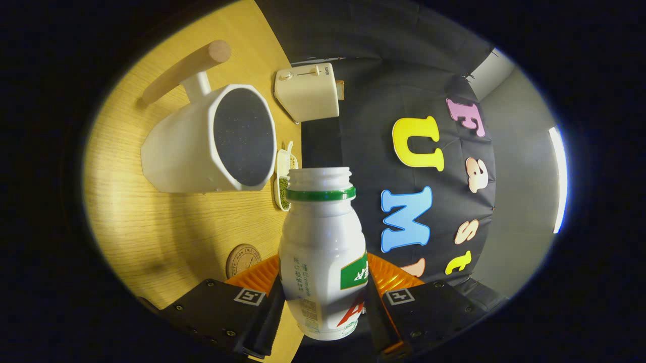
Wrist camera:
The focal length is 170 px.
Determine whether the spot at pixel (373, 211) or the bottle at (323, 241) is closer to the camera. That would be the bottle at (323, 241).
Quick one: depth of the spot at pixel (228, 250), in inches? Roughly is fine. 7 inches.
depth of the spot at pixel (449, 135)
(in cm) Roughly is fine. Looks like 61 centimetres.
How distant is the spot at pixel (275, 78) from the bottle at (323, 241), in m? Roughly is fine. Estimated: 0.45 metres.
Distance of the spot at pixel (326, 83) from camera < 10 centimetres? no
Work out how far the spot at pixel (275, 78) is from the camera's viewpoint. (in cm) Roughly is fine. The spot at pixel (275, 78) sits about 32 centimetres away.
